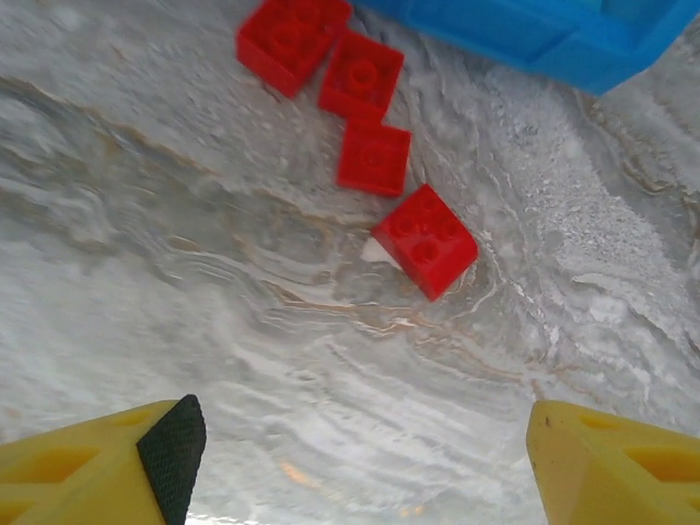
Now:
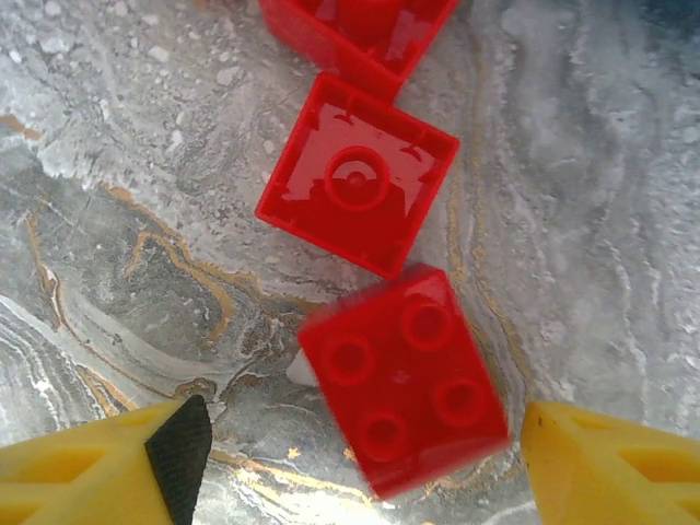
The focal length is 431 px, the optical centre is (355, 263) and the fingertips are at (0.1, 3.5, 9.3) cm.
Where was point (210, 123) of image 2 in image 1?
[297, 150]
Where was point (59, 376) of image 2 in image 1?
[253, 288]
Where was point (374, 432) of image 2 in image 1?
[421, 252]
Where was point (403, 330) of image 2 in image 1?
[422, 208]
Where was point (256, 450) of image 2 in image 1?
[357, 300]
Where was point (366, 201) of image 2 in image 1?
[380, 165]
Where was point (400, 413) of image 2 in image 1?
[431, 240]
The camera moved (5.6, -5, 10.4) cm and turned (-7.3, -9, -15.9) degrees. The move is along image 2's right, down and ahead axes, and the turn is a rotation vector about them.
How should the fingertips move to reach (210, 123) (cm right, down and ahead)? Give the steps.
Match in image 1: (297, 150)
Lens distortion: small
Corrected for the turn = (297, 150) rotated by (7.3, 9, 15.9) degrees = (406, 87)
Disparity in x = 406 − 210 = 196 px
Pixels from centre = 406 − 355 = 51 px
Depth = (focal length × move right − pixels from centre × move ahead) ÷ disparity = (431 × 5.6 − 51 × 10.4) ÷ 196 = (2413.6 − 530.4) ÷ 196 = 1883.2 ÷ 196 = 9.6 cm
Right of the camera = (x − centre x) × depth ÷ focal length = (210 − 355) × 9.6 ÷ 431 = -3.2 cm
Down from the camera = (y − centre y) × depth ÷ focal length = (123 − 263) × 9.6 ÷ 431 = -3.1 cm
From the fingertips = (right, down, depth) − fingertips = (-3.2, -3.1, 9.6) − (0.1, 3.5, 9.3) = (-3.3, -6.6, 0.3) cm
Would the fingertips close on that exact spot? no
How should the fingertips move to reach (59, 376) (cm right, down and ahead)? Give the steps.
Match in image 1: (253, 288)
Lens distortion: small
Corrected for the turn = (253, 288) rotated by (7.3, 9, 15.9) degrees = (326, 215)
Disparity in x = 326 − 59 = 267 px
Pixels from centre = 326 − 355 = -29 px
Depth = (focal length × move right − pixels from centre × move ahead) ÷ disparity = (431 × 5.6 − (-29) × 10.4) ÷ 267 = (2413.6 − (-301.6)) ÷ 267 = 2715.2 ÷ 267 = 10.2 cm
Right of the camera = (x − centre x) × depth ÷ focal length = (59 − 355) × 10.2 ÷ 431 = -7.0 cm
Down from the camera = (y − centre y) × depth ÷ focal length = (376 − 263) × 10.2 ÷ 431 = 2.7 cm
From the fingertips = (right, down, depth) − fingertips = (-7.0, 2.7, 10.2) − (0.1, 3.5, 9.3) = (-7.1, -0.8, 0.9) cm
Would the fingertips close on that exact spot? no
